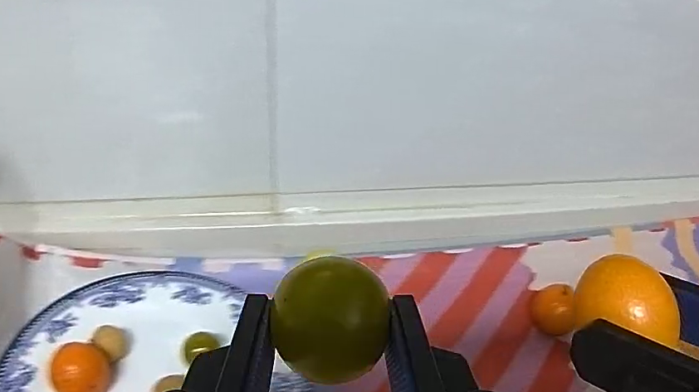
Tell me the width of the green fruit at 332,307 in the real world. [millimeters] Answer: 27mm
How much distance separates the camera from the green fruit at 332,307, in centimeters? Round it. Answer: 11cm
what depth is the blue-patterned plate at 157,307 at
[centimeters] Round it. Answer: 35cm
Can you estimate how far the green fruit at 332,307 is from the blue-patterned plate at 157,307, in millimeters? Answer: 282mm
